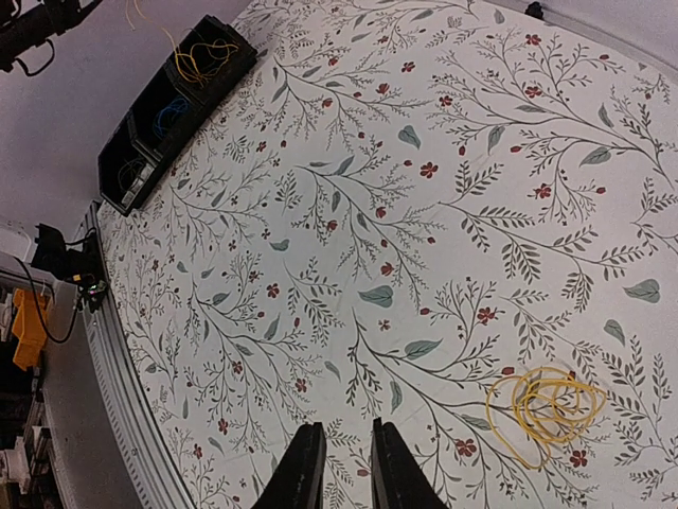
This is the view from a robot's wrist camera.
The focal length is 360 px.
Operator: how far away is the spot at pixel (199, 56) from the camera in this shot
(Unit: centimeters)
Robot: 57.0 centimeters
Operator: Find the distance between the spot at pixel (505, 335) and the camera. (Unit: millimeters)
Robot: 253 millimeters
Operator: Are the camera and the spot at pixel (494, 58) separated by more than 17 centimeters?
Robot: yep
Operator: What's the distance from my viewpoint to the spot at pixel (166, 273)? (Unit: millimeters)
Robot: 491 millimeters
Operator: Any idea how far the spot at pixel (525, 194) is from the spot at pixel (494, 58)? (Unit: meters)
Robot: 0.162 meters
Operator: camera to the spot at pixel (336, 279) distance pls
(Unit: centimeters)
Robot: 34.3 centimeters
